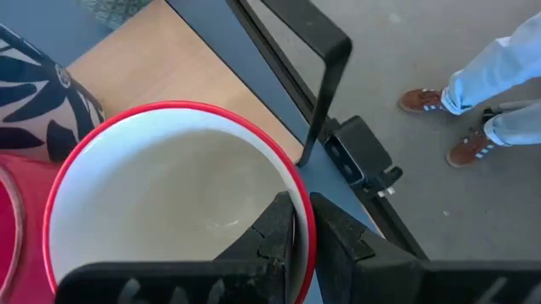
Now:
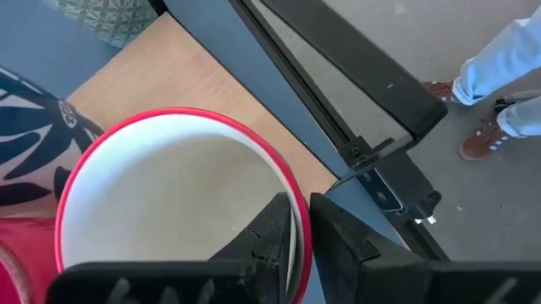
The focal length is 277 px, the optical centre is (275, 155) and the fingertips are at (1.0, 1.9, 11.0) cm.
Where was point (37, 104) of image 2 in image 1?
[35, 61]
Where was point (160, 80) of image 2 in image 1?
[152, 58]
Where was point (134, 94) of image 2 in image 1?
[127, 68]
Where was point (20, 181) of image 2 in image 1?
[17, 126]
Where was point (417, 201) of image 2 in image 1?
[378, 172]
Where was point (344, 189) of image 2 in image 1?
[317, 165]
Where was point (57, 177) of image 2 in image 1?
[50, 130]
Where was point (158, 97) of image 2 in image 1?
[153, 74]
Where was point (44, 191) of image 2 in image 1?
[38, 141]
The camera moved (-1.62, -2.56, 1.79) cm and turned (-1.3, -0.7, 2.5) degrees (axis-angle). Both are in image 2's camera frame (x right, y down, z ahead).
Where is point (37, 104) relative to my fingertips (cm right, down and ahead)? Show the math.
Same point in image 1: (35, 61)
Lens distortion: small
Corrected for the turn = (35, 61) rotated by (1.3, 0.7, -2.5) degrees = (35, 65)
Parallax in y = 65 − 104 = -39 px
Pixels from centre = 65 − 155 = -90 px
Depth = (focal length × move down − pixels from centre × move ahead) ÷ parallax = (277 × (-2.56) − (-90) × 1.79) ÷ (-39) = (-709.12 − (-161.1)) ÷ (-39) = -548.02 ÷ (-39) = 14.1 cm
Right of the camera ≈ -12.3 cm
Down from the camera ≈ -2.7 cm
Offset = (right, down, depth) − fingertips = (-12.3, -2.7, 14.1) − (1.0, 1.9, 11.0) = (-13.3, -4.6, 3.1) cm
If I closed now, would that point be between the fingertips? no
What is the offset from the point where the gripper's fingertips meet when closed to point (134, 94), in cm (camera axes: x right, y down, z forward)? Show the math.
Same point in image 1: (127, 68)
Lens distortion: small
Corrected for the turn = (127, 68) rotated by (1.3, 0.7, -2.5) degrees = (127, 68)
Parallax in y = 68 − 94 = -26 px
Pixels from centre = 68 − 155 = -87 px
Depth = (focal length × move down − pixels from centre × move ahead) ÷ parallax = (277 × (-2.56) − (-87) × 1.79) ÷ (-26) = (-709.12 − (-155.73)) ÷ (-26) = -553.39 ÷ (-26) = 21.3 cm
Right of the camera = (x − centre x) × depth ÷ focal length = (134 − 275) × 21.3 ÷ 277 = -10.8 cm
Down from the camera = (y − centre y) × depth ÷ focal length = (94 − 155) × 21.3 ÷ 277 = -4.7 cm
Offset = (right, down, depth) − fingertips = (-10.8, -4.7, 21.3) − (1.0, 1.9, 11.0) = (-11.8, -6.6, 10.3) cm
If I closed now, would that point be between the fingertips? no
